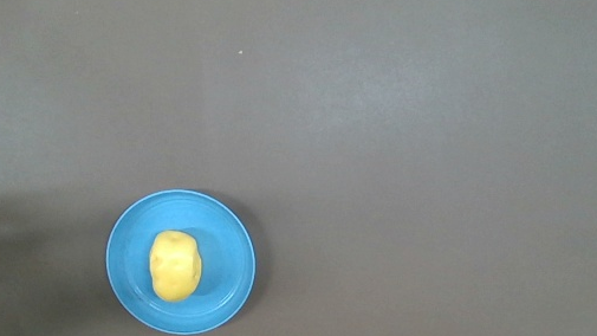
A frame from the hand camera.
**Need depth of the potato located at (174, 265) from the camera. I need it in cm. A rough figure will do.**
58 centimeters

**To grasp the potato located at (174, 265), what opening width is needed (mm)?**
67 millimeters

